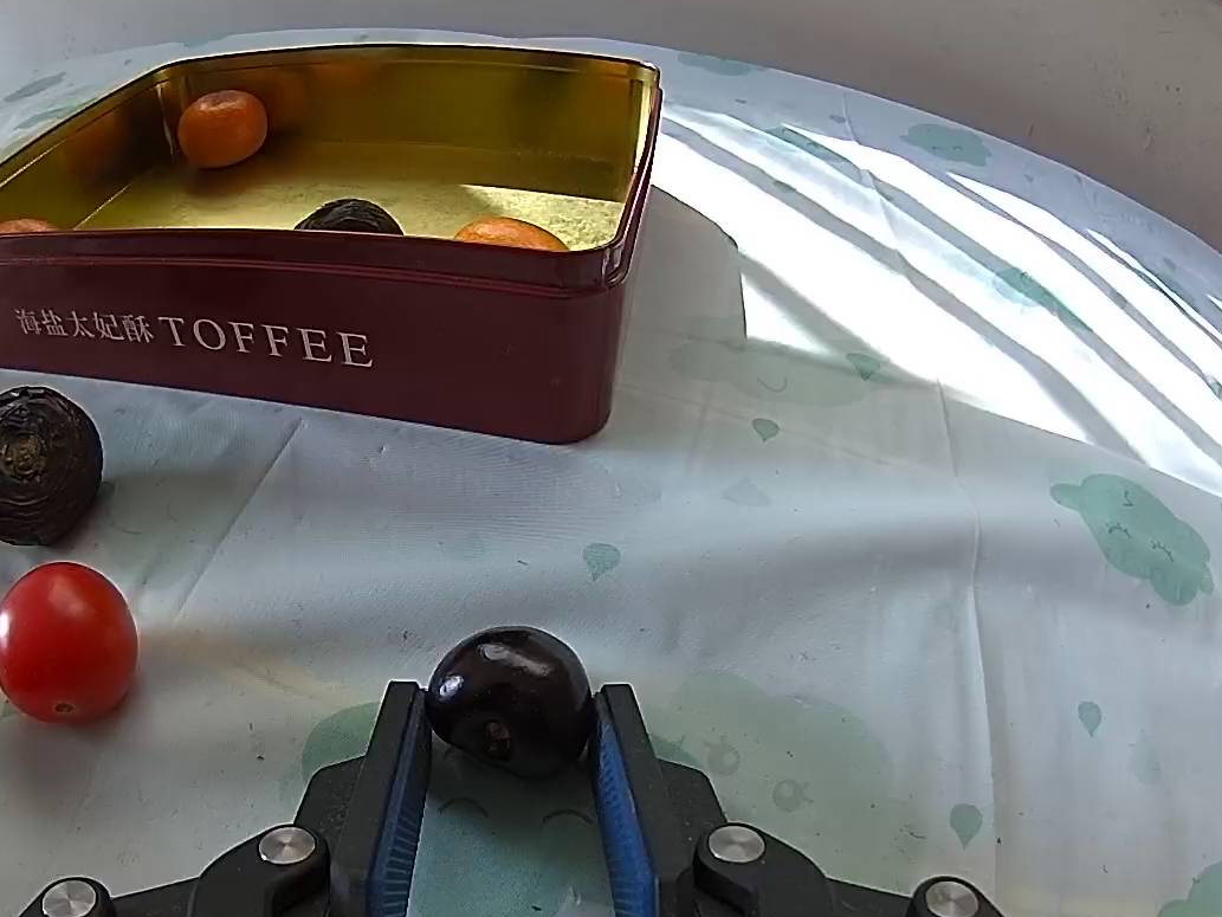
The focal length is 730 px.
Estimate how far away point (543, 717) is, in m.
0.11
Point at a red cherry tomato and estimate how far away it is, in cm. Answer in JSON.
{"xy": [60, 646], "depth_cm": 11.1}
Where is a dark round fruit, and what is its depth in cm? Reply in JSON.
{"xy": [508, 699], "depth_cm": 11.0}
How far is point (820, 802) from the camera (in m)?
0.12
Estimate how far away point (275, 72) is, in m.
0.28
